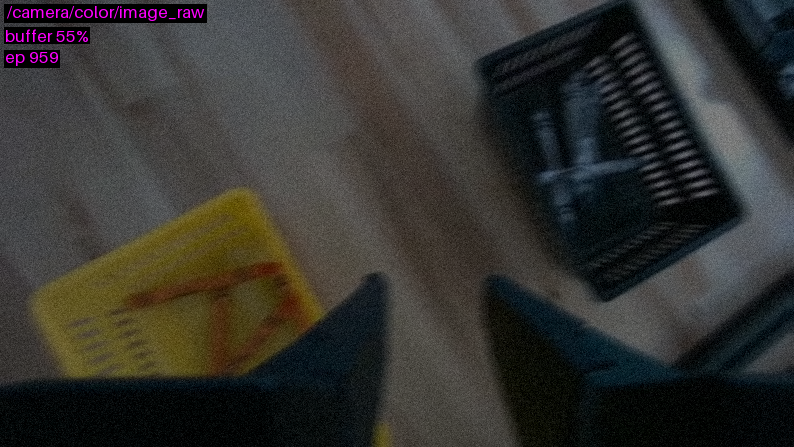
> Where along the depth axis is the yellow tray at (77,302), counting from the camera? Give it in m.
about 0.199 m
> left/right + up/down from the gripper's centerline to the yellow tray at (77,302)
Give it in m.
left by 0.174 m / down by 0.051 m
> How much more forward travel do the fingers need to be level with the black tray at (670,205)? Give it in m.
about 0.167 m
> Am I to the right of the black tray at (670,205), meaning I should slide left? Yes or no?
no
